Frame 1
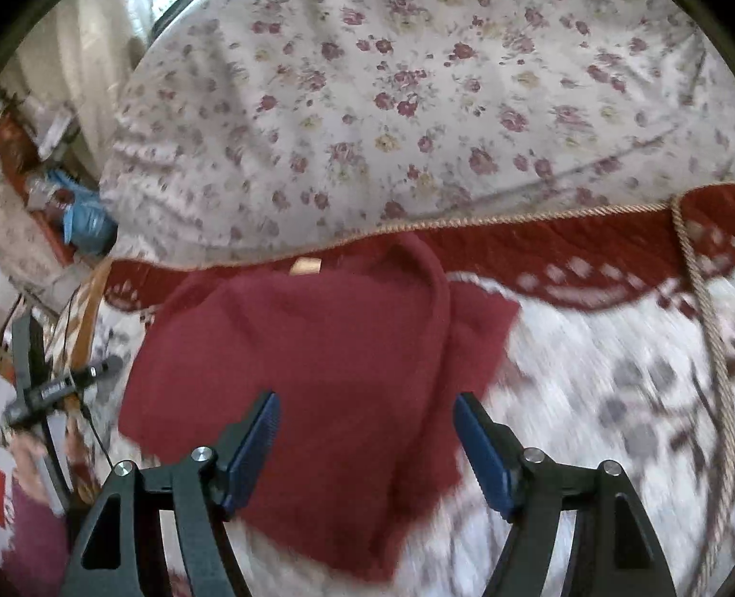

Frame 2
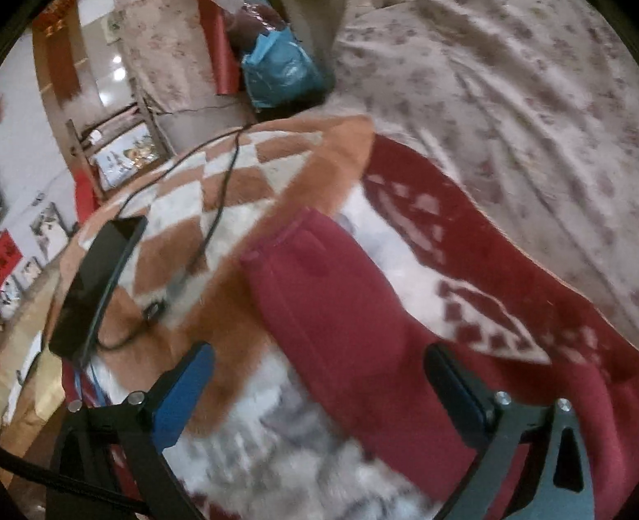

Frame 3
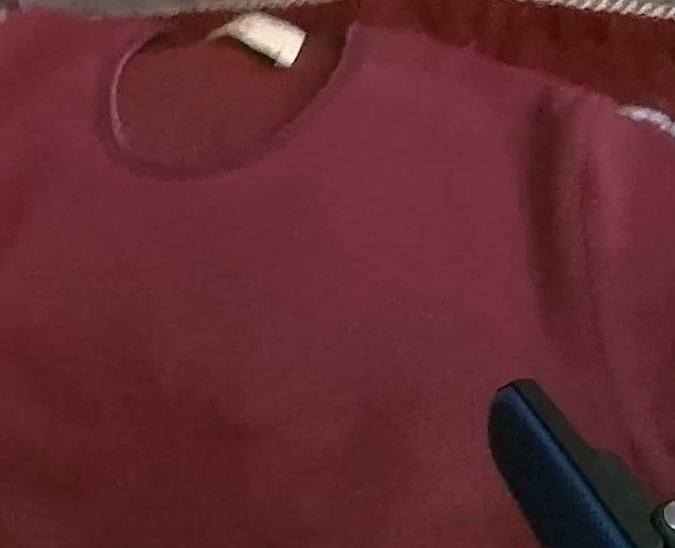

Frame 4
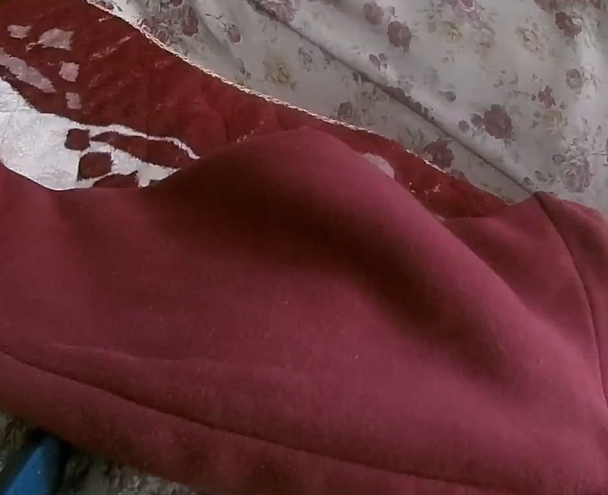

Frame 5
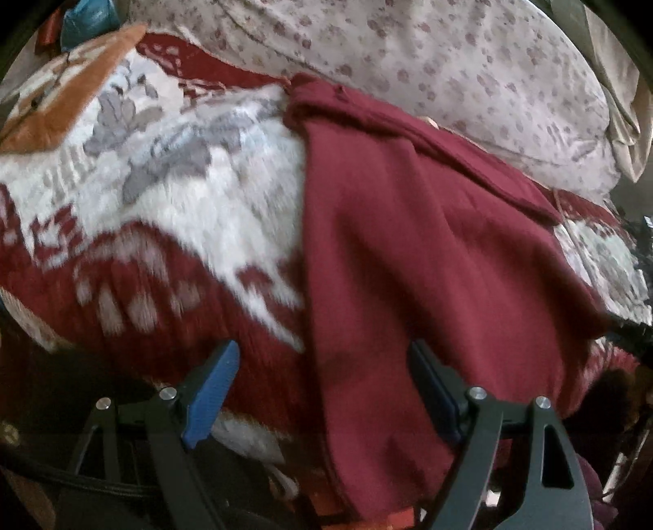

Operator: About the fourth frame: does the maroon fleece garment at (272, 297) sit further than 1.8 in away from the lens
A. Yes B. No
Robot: A
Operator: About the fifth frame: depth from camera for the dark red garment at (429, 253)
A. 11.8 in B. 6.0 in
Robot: B
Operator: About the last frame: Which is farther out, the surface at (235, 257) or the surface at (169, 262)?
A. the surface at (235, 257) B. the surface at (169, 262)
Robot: A
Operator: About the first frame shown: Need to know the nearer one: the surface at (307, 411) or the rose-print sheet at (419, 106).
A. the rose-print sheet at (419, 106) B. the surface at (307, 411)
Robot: B
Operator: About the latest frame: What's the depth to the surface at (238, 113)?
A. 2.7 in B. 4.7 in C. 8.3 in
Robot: C
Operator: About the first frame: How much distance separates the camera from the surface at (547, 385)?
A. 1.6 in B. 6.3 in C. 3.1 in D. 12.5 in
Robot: B
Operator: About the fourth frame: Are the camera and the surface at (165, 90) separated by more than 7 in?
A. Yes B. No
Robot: A
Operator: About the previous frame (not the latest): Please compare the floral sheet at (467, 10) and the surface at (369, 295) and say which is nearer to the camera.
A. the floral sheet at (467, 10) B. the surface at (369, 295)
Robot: B
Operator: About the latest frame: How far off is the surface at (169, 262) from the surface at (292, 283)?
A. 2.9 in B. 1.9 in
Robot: A
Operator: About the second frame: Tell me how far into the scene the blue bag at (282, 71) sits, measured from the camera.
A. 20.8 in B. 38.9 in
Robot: A
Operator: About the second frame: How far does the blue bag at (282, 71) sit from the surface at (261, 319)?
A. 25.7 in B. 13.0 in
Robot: A
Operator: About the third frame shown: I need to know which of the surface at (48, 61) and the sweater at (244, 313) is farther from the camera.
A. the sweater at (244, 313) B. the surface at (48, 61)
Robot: B
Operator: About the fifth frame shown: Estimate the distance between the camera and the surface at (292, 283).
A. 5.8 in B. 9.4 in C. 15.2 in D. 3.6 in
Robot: A
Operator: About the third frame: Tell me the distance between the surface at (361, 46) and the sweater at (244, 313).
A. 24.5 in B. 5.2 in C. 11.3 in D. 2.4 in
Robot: B
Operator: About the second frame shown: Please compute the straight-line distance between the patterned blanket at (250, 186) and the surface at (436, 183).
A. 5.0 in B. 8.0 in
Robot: B
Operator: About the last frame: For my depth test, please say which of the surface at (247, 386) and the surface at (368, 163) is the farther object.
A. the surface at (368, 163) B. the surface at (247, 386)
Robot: A
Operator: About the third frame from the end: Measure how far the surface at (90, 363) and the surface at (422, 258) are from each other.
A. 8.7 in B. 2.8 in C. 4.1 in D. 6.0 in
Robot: C
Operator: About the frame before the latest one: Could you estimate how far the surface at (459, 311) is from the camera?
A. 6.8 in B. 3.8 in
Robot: B
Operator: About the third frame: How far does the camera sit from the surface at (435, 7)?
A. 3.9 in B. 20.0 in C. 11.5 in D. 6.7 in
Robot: C
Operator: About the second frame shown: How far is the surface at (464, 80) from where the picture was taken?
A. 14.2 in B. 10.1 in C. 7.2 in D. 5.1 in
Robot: B
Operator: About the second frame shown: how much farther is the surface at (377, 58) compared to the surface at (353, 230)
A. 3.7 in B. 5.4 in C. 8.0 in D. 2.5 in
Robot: B
